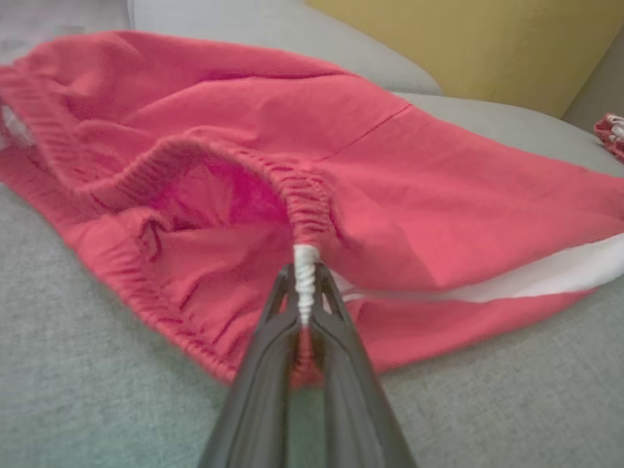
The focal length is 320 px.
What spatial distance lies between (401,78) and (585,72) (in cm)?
44.8

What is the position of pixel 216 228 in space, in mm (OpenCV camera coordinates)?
(-38, -2, 124)

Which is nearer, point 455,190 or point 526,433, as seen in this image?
point 526,433

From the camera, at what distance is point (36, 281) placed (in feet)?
0.346

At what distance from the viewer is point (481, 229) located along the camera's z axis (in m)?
0.175

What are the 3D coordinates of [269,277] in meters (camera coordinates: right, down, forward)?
(-0.016, 0.016, 0.119)

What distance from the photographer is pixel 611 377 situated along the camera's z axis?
13.5 cm

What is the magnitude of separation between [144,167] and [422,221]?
0.134 metres

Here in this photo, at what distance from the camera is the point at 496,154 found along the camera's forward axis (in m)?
0.228

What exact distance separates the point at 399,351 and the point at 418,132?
0.478 feet

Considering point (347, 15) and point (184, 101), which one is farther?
point (347, 15)

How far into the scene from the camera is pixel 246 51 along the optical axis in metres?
0.197

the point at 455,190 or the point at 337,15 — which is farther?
the point at 337,15

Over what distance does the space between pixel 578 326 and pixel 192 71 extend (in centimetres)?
24.8

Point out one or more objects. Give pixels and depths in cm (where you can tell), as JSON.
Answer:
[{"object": "garment", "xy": [303, 195]}, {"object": "yellow cushion", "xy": [472, 45], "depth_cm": 65.9}]

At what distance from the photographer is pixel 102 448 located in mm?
78

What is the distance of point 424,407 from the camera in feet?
0.349

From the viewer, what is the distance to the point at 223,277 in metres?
0.116
